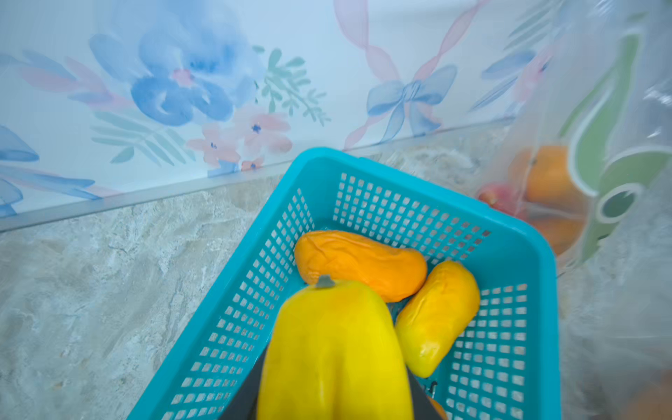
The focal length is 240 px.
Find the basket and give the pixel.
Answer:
[538, 254]

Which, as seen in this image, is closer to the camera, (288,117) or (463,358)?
(463,358)

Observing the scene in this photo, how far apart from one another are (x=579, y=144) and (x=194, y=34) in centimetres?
33.6

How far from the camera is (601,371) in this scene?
26.8cm

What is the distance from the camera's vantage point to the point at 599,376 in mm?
266

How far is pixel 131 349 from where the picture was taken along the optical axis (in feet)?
0.856

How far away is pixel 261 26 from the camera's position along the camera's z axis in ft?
0.801

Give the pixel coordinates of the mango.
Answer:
(333, 327)

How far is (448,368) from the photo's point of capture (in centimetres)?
25.4

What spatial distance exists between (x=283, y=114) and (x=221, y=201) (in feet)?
0.492

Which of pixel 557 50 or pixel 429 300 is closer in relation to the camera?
pixel 557 50

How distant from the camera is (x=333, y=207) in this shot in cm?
31.0

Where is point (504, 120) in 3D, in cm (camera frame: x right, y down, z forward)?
(34.1, -17.1, 46.2)

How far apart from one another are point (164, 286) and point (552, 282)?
0.411 m

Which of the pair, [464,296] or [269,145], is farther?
[269,145]

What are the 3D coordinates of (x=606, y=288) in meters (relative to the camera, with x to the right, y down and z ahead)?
(0.367, 0.093, 0.312)

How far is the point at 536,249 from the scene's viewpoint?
0.720 feet

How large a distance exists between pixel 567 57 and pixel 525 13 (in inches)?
10.34

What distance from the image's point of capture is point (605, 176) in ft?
0.568
